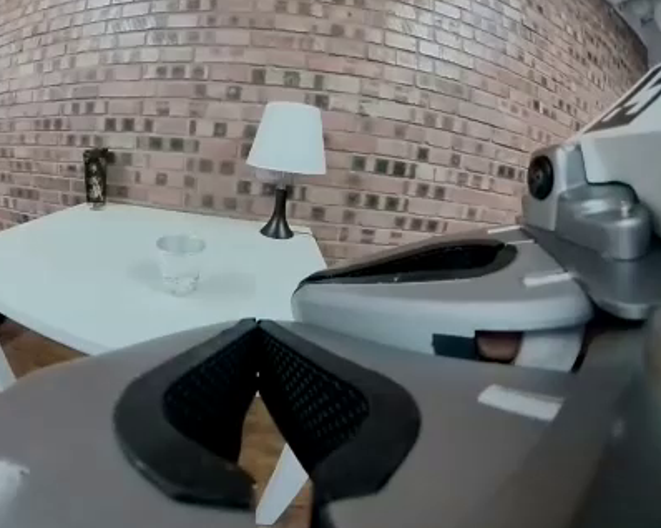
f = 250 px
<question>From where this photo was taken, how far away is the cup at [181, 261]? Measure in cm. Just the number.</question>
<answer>32.3</answer>
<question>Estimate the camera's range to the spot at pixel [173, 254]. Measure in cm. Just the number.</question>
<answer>31.2</answer>
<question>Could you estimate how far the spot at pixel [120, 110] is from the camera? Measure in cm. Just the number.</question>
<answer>53.3</answer>
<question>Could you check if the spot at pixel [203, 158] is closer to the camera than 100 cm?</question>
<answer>Yes</answer>
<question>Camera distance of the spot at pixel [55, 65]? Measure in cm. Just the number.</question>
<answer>36.4</answer>
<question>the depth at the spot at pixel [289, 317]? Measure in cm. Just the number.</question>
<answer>39.3</answer>
